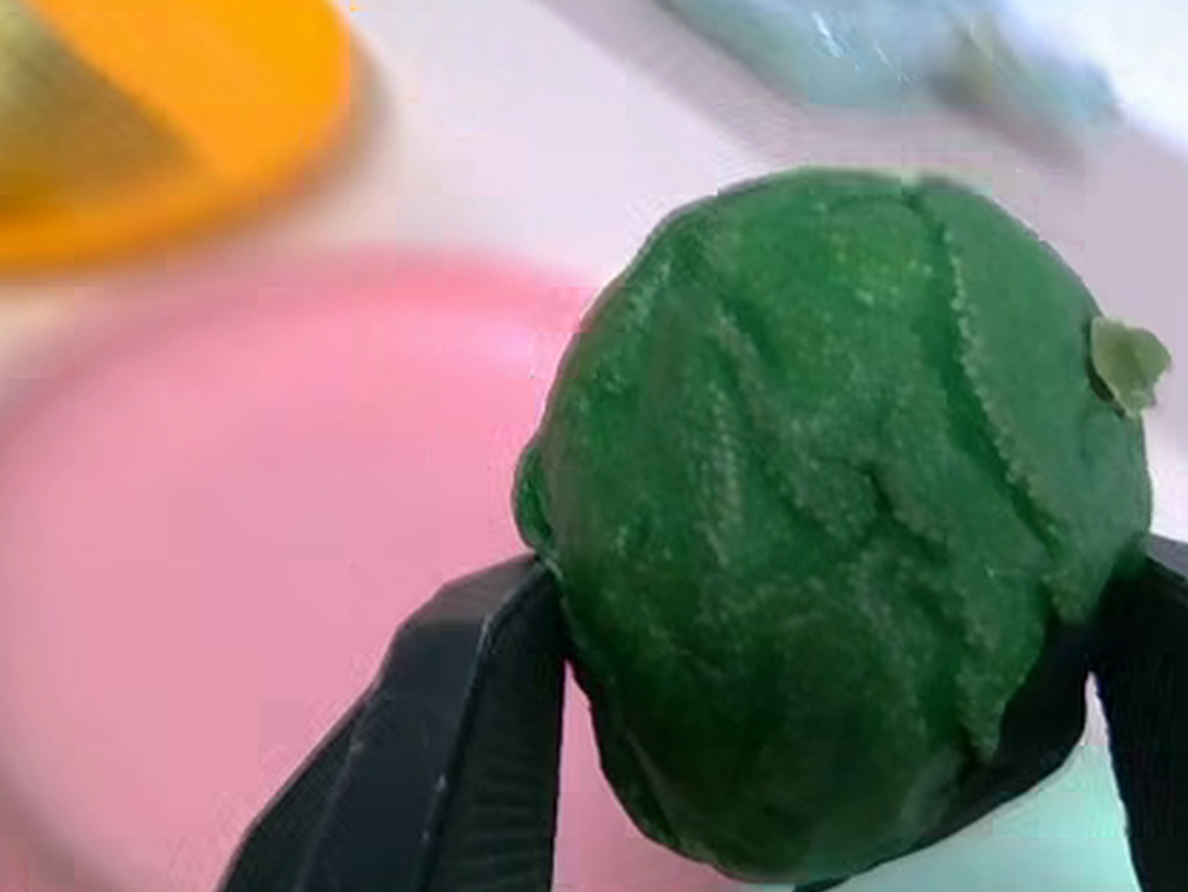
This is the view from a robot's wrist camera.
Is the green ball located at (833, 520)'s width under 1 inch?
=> No.
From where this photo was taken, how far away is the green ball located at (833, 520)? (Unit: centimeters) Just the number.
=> 7.7
